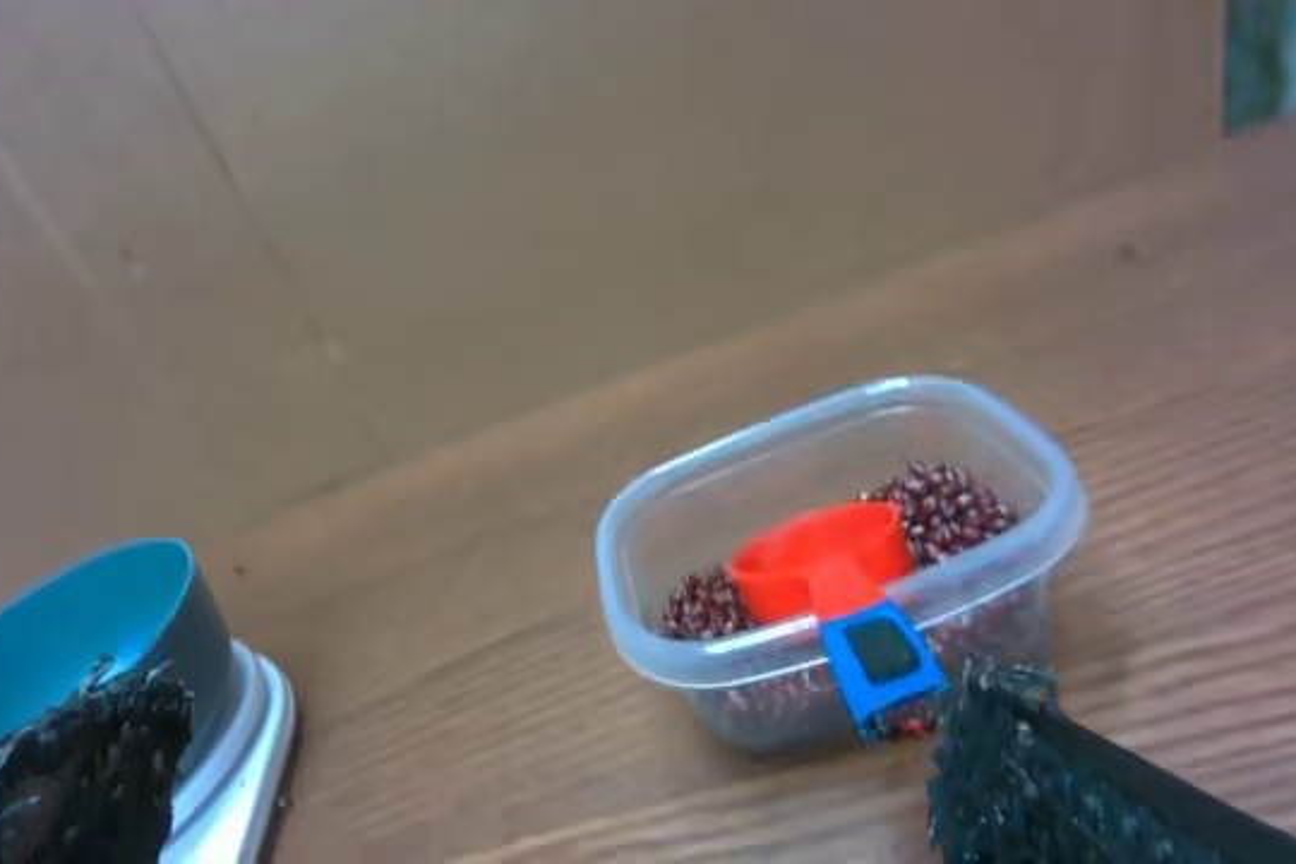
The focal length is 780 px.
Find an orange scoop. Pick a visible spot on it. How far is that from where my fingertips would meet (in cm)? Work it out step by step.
Where the fingertips would meet: at (570, 714), depth ≈ 9.5 cm
Orange scoop: at (814, 567), depth ≈ 24.9 cm
Forward = object depth − fingertip depth = 24.9 − 9.5 = 15.4 cm
Right of the fingertips ≈ 7.8 cm
Down from the fingertips ≈ 1.0 cm
Distance = √(forward² + right² + down²) = √(15.4² + 7.8² + 1.0²) = 17.3 cm
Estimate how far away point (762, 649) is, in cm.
23.1
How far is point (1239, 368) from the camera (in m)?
0.353
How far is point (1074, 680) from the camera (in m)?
0.259
